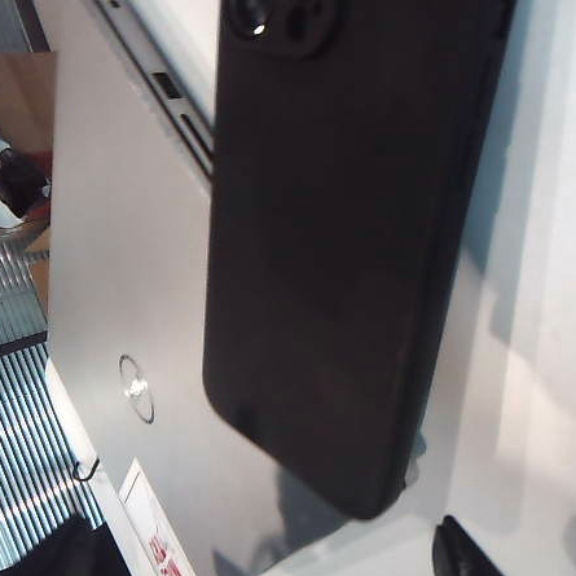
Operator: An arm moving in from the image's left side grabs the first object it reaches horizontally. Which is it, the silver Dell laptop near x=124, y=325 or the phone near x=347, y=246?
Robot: the silver Dell laptop
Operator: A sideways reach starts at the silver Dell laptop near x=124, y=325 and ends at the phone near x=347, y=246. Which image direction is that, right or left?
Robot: right
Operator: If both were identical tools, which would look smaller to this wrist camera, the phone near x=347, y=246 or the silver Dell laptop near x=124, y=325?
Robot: the silver Dell laptop
